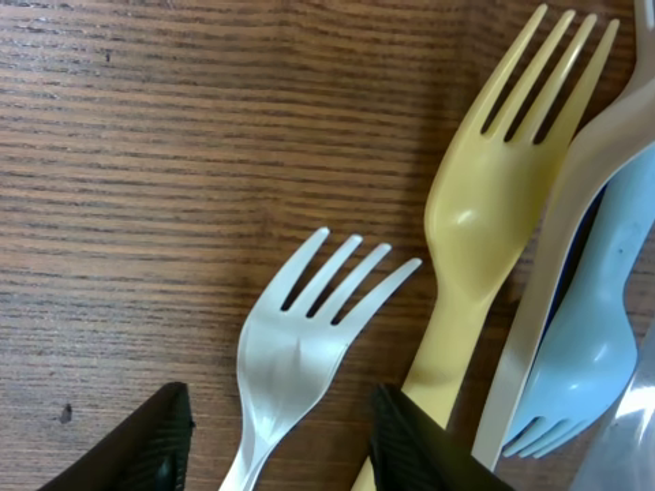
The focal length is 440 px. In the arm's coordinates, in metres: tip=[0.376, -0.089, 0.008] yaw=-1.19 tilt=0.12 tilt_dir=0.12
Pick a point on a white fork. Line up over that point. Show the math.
White fork: pixel (304, 341)
Spot straight below the gripper: (278, 360)
Error right in the picture ≈ 0.006 m
Error up in the picture ≈ 0.005 m
Picture right, in the arm's axes = (cos(yaw), sin(yaw)) = (cos(-1.19), sin(-1.19)) = (0.372, -0.928)
Picture up, in the arm's axes = (-sin(yaw), cos(yaw)) = (0.928, 0.372)
Move = error right × picture right + error up × picture up = 0.006 × (0.372, -0.928) + 0.005 × (0.928, 0.372) = (0.007, -0.004) m
New position = tip + move = (0.376, -0.089) + (0.007, -0.004) = (0.383, -0.093) m
Length of the move = √(0.007² + (-0.004)²) = 0.008 m
Lined up before moving (within 0.02 m)? 0.008 < 0.02, so yes
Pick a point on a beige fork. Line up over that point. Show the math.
Beige fork: pixel (612, 149)
Spot straight below the gripper: (278, 360)
Error right in the picture ≈ 0.066 m
Error up in the picture ≈ 0.053 m
Picture right, in the arm's axes = (cos(yaw), sin(yaw)) = (cos(-1.19), sin(-1.19)) = (0.372, -0.928)
Picture up, in the arm's axes = (-sin(yaw), cos(yaw)) = (0.928, 0.372)
Move = error right × picture right + error up × picture up = 0.066 × (0.372, -0.928) + 0.053 × (0.928, 0.372) = (0.074, -0.042) m
New position = tip + move = (0.376, -0.089) + (0.074, -0.042) = (0.450, -0.131) m
Length of the move = √(0.074² + (-0.042)²) = 0.085 m
Lined up before moving (within 0.02 m)? 0.085 ≥ 0.02, so no
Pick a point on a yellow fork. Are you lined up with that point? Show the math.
Yellow fork: pixel (489, 218)
Spot straight below the gripper: (278, 360)
Error right in the picture ≈ 0.046 m
Error up in the picture ≈ 0.037 m
Picture right, in the arm's axes = (cos(yaw), sin(yaw)) = (cos(-1.19), sin(-1.19)) = (0.372, -0.928)
Picture up, in the arm's axes = (-sin(yaw), cos(yaw)) = (0.928, 0.372)
Move = error right × picture right + error up × picture up = 0.046 × (0.372, -0.928) + 0.037 × (0.928, 0.372) = (0.051, -0.029) m
New position = tip + move = (0.376, -0.089) + (0.051, -0.029) = (0.427, -0.118) m
Length of the move = √(0.051² + (-0.029)²) = 0.059 m
Lined up (within 0.02 m)? 0.059 ≥ 0.02, so no
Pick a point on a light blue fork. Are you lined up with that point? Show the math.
Light blue fork: pixel (592, 363)
Spot straight below the gripper: (278, 360)
Error right in the picture ≈ 0.078 m
Error up in the picture ≈ 0.000 m
Picture right, in the arm's axes = (cos(yaw), sin(yaw)) = (cos(-1.19), sin(-1.19)) = (0.372, -0.928)
Picture up, in the arm's axes = (-sin(yaw), cos(yaw)) = (0.928, 0.372)
Move = error right × picture right + error up × picture up = 0.078 × (0.372, -0.928) + 0.000 × (0.928, 0.372) = (0.029, -0.072) m
New position = tip + move = (0.376, -0.089) + (0.029, -0.072) = (0.405, -0.161) m
Length of the move = √(0.029² + (-0.072)²) = 0.078 m
Lined up (within 0.02 m)? 0.078 ≥ 0.02, so no
